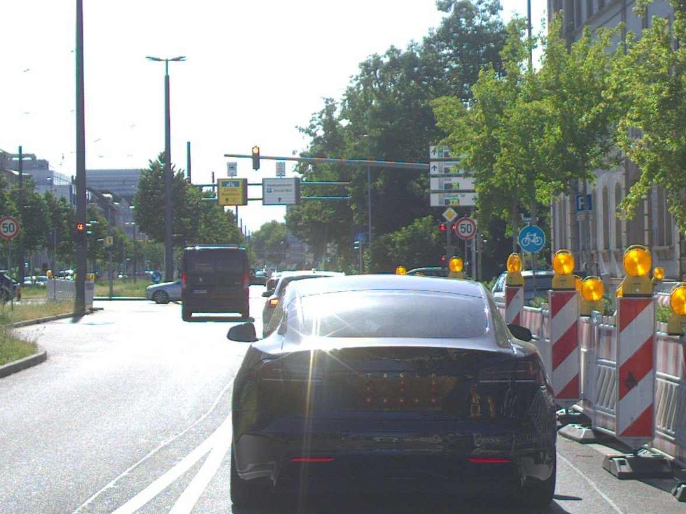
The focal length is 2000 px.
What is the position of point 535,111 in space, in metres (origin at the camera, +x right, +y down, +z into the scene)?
(4.14, -3.13, 42.89)

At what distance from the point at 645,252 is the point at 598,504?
46.3 metres

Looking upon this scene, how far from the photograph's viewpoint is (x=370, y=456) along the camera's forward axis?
11.0 metres

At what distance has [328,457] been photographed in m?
11.1

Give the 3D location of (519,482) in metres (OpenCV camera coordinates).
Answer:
(0.99, 1.26, 11.14)

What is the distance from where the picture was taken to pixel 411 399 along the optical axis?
1118cm

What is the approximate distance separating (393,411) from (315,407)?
0.47 m

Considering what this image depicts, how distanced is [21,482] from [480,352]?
401 cm

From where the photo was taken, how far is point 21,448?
1621cm

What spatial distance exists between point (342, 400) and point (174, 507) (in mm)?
1874

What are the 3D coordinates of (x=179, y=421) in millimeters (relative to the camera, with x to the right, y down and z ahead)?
(-1557, 1561, 19124)

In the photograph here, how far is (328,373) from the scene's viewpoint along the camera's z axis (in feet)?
36.5

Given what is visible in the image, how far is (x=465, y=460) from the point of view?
36.7 feet

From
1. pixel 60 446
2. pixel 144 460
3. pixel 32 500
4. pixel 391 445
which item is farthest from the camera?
pixel 60 446

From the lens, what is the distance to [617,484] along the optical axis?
14136 mm

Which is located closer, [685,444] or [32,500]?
[32,500]

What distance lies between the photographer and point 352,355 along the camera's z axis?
11265 mm

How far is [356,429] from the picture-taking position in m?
11.1

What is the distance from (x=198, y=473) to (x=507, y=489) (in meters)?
3.87

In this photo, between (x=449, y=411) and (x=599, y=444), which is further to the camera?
(x=599, y=444)

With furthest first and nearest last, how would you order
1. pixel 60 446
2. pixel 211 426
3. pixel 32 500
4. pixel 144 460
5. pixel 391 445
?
pixel 211 426, pixel 60 446, pixel 144 460, pixel 32 500, pixel 391 445

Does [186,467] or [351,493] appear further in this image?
[186,467]

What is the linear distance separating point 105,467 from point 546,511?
432 centimetres
